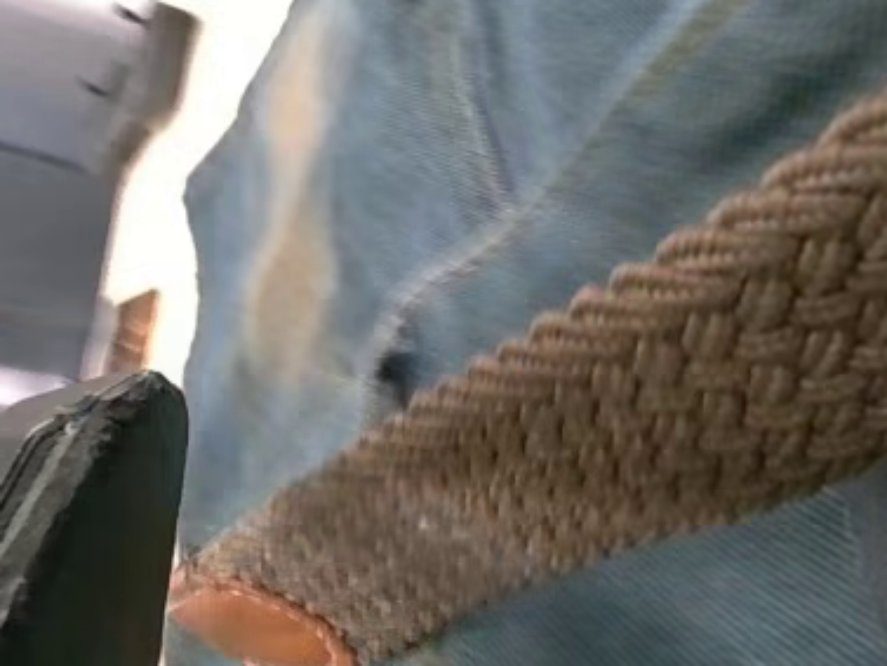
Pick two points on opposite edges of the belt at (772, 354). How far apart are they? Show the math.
Actual size ~ 2.7 cm
Opposite edges: (685, 229), (853, 471)
Size in the image = sqrt((853 - 685)**2 + (471 - 229)**2) = 295 px
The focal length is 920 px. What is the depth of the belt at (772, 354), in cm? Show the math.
Depth = focal length * actual size / size in the image = 920 * 2.7 / 295 = 8.4 cm
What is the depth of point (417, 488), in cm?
11.3
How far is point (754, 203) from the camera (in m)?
0.074
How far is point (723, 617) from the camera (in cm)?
12.3
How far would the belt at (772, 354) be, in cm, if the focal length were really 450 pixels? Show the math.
Depth = focal length * actual size / size in the image = 450 * 2.7 / 295 = 4.1 cm
